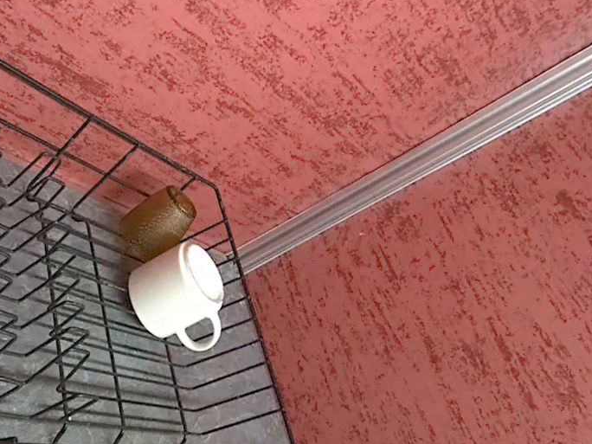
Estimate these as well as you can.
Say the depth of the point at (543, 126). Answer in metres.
0.960
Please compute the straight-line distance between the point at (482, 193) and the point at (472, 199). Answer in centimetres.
1.5
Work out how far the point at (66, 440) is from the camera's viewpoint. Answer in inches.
20.1
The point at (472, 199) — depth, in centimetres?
97.2
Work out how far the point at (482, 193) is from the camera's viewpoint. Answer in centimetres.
96.9
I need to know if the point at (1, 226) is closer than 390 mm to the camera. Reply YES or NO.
NO.
